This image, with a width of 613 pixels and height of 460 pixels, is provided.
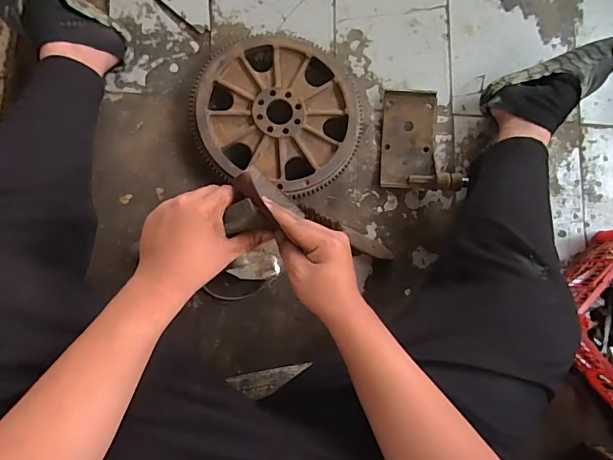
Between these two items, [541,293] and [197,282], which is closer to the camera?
[197,282]

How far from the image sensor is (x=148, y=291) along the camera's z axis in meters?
0.428

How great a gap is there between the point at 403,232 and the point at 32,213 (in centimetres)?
62.1

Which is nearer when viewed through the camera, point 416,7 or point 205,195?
point 205,195

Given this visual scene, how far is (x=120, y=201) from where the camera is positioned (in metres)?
0.770

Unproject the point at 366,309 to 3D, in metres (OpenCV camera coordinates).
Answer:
(0.068, 0.089, 0.488)

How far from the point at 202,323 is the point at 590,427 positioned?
0.780 meters

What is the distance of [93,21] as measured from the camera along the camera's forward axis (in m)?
0.729

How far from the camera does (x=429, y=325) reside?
26.14 inches

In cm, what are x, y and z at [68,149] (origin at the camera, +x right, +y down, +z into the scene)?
(-34.2, -11.5, 61.9)

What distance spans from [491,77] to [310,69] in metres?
0.384

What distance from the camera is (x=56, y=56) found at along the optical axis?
0.662 m

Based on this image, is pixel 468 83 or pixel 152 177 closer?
pixel 152 177

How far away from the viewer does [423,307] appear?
68.8 centimetres

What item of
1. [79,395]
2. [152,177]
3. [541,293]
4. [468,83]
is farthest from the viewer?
[468,83]

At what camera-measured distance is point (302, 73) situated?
2.667ft

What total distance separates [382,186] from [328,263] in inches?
16.45

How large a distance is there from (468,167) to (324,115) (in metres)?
0.313

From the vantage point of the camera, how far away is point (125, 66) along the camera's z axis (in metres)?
0.789

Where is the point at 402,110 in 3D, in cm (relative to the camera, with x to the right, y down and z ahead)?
(18.7, -23.4, 84.7)

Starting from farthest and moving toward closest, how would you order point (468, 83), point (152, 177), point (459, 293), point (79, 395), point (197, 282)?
1. point (468, 83)
2. point (152, 177)
3. point (459, 293)
4. point (197, 282)
5. point (79, 395)

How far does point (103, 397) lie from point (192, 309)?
382 mm

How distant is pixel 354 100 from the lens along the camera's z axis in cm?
82.1
